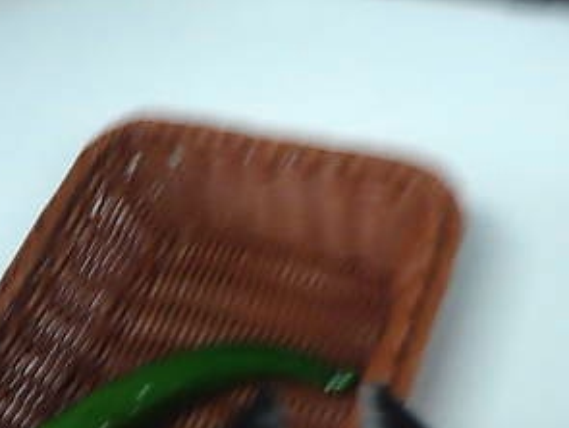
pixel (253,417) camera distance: 11.4 cm
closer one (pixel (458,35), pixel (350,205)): pixel (350,205)
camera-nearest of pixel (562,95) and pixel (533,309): pixel (533,309)
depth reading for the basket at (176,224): 46.1 cm
